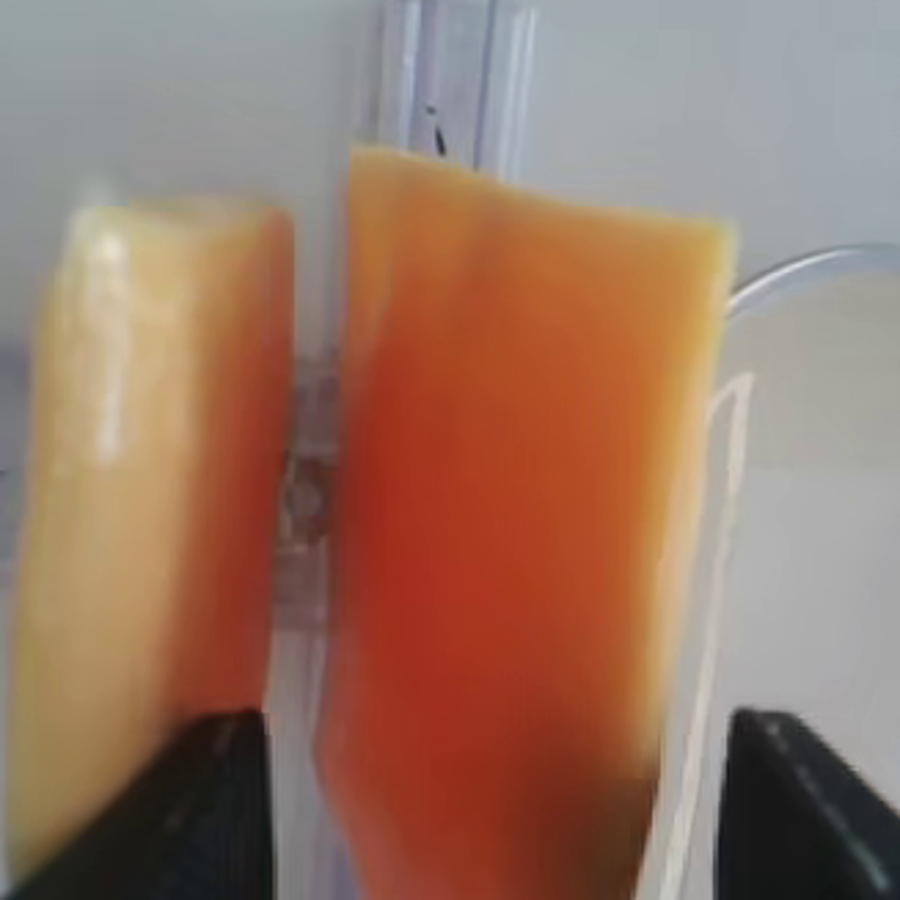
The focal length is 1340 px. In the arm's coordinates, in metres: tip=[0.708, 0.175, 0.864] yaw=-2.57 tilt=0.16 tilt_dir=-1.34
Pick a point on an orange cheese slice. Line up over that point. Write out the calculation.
Orange cheese slice: pixel (510, 656)
Spot straight below the gripper: (496, 768)
Offset right in the image ≈ 0.001 m
Offset up in the image ≈ 0.011 m
Image right, in the arm's axes = (cos(yaw), sin(yaw)) = (cos(-2.57), sin(-2.57)) = (-0.841, -0.541)
Image up, in the arm's axes = (-sin(yaw), cos(yaw)) = (0.541, -0.841)
Move = offset right * image right + offset up * image up = 0.001 * (-0.841, -0.541) + 0.011 * (0.541, -0.841) = (0.005, -0.010) m
New position = tip + move = (0.708, 0.175) + (0.005, -0.010) = (0.713, 0.165) m
Length of the move = sqrt(0.005^2 + (-0.010)^2) = 0.011 m
Lined up before the move (within 0.02 m)? 0.011 < 0.02, so yes
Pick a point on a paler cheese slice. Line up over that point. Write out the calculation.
Paler cheese slice: pixel (136, 546)
Spot straight below the gripper: (496, 768)
Offset right in the image ≈ -0.027 m
Offset up in the image ≈ 0.027 m
Image right, in the arm's axes = (cos(yaw), sin(yaw)) = (cos(-2.57), sin(-2.57)) = (-0.841, -0.541)
Image up, in the arm's axes = (-sin(yaw), cos(yaw)) = (0.541, -0.841)
Move = offset right * image right + offset up * image up = -0.027 * (-0.841, -0.541) + 0.027 * (0.541, -0.841) = (0.037, -0.008) m
New position = tip + move = (0.708, 0.175) + (0.037, -0.008) = (0.745, 0.167) m
Length of the move = sqrt(0.037^2 + (-0.008)^2) = 0.038 m
Lined up before the move (within 0.02 m)? 0.038 >= 0.02, so no
